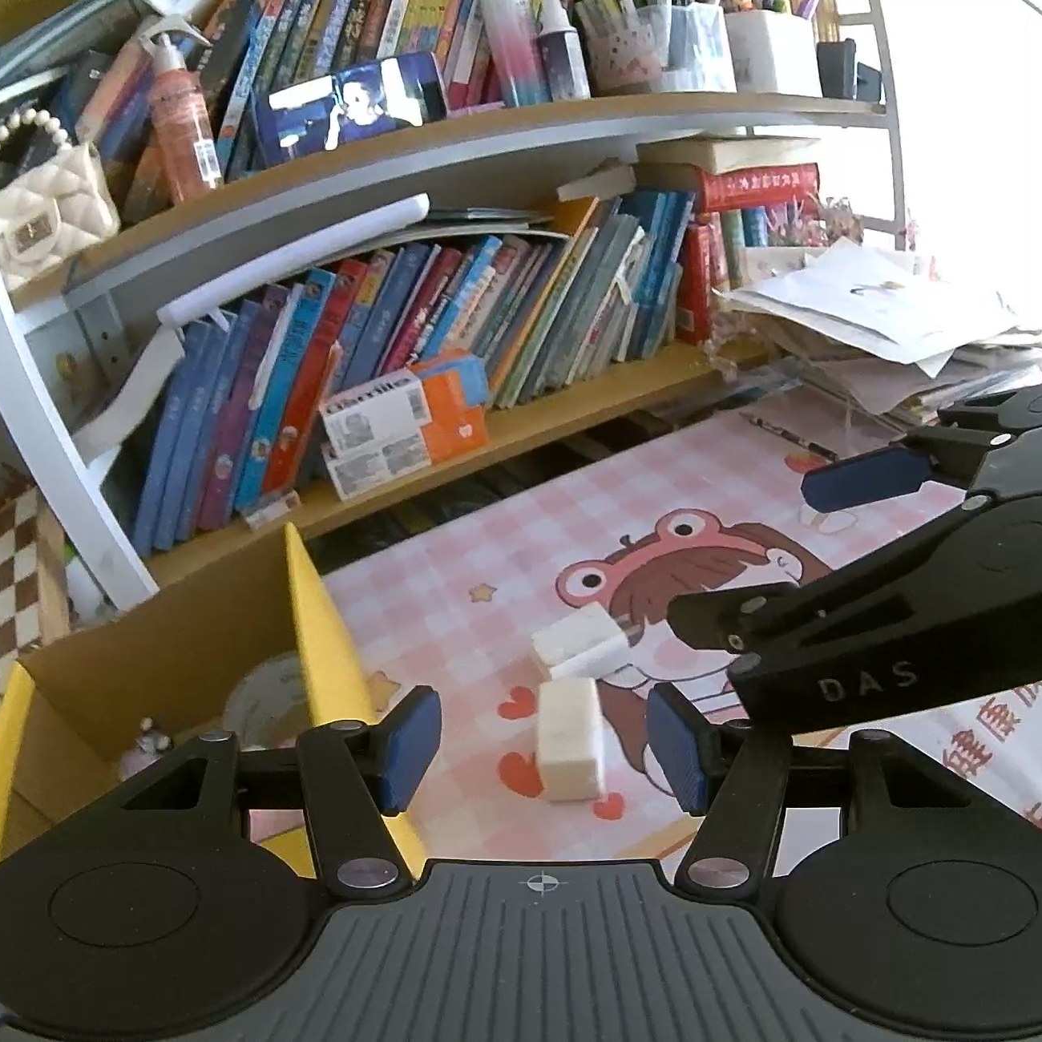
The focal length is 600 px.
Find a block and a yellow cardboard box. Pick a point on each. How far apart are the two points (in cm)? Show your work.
Block: pixel (567, 747), depth ≈ 27.5 cm
Yellow cardboard box: pixel (175, 656), depth ≈ 33.4 cm
Offset in the image plane ≈ 25.4 cm
Depth offset = 33.4 - 27.5 = 5.9 cm
Total distance = sqrt(offset in the image plane^2 + depth offset^2) = sqrt(25.4^2 + 5.9^2) = 26.1 cm
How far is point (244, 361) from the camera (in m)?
0.45
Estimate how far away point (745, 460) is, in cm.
51.0
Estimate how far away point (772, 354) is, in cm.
59.5
